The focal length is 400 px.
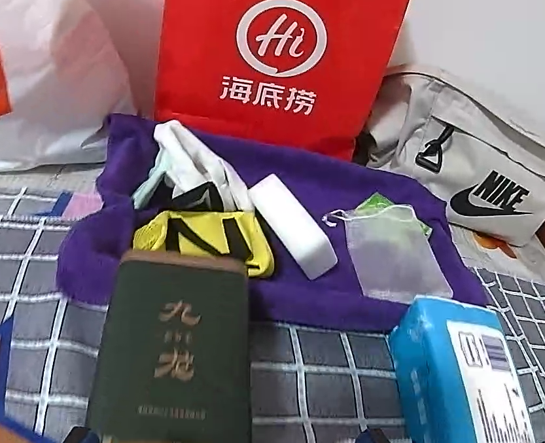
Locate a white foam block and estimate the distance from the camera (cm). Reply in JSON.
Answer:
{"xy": [293, 221], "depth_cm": 31.2}

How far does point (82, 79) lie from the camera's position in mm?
319

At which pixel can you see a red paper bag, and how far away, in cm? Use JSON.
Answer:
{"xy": [280, 31], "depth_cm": 36.4}

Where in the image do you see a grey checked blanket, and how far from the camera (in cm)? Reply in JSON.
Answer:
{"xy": [299, 372], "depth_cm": 26.4}

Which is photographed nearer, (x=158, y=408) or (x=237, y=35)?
(x=158, y=408)

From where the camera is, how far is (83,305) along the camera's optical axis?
0.26m

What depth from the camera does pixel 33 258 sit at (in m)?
0.28

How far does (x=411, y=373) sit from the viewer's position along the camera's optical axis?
263 mm

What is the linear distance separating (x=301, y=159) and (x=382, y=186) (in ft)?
0.32

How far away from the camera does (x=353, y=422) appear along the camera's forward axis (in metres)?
0.25

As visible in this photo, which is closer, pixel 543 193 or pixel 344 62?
pixel 344 62

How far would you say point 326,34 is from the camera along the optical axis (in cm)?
37.0

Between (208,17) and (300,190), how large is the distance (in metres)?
0.20

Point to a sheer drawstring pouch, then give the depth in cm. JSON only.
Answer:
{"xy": [391, 247], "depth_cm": 36.7}

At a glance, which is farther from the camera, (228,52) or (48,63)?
(228,52)

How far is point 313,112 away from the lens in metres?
0.42

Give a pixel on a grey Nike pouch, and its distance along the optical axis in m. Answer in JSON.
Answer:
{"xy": [483, 162], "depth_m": 0.452}

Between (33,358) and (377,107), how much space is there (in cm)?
45.3

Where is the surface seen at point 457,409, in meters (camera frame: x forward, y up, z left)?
(0.211, -0.108, -0.119)

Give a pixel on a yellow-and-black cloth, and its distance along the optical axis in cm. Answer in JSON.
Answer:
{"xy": [208, 241], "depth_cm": 31.2}

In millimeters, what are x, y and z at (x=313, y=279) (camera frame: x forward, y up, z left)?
(327, -46, -33)

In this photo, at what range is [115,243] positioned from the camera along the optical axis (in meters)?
0.27

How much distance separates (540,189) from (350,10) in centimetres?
35.3
